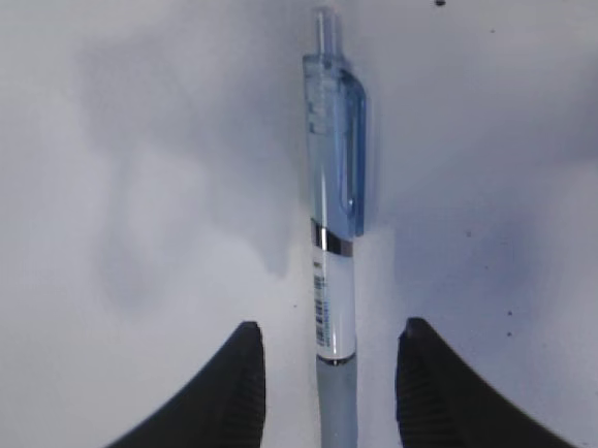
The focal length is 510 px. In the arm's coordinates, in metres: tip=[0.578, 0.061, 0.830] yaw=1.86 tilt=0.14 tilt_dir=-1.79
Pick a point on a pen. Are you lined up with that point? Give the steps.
Pen: at (334, 93)
Going straight down, the gripper lands at: (334, 293)
Offset right in the image: about -0.001 m
Offset up in the image: about 0.053 m
Image right, in the arm's axes = (cos(yaw), sin(yaw)) = (cos(1.86), sin(1.86)) = (-0.285, 0.958)
Image up, in the arm's axes = (-sin(yaw), cos(yaw)) = (-0.958, -0.285)
Move = offset right * image right + offset up * image up = -0.001 * (-0.285, 0.958) + 0.053 * (-0.958, -0.285) = (-0.050, -0.016) m
Goal = tip + move = (0.578, 0.061) + (-0.050, -0.016) = (0.528, 0.045) m
Length of the move = sqrt((-0.050)^2 + (-0.016)^2) = 0.052 m
Lined up (within 0.02 m)? 0.052 >= 0.02, so no
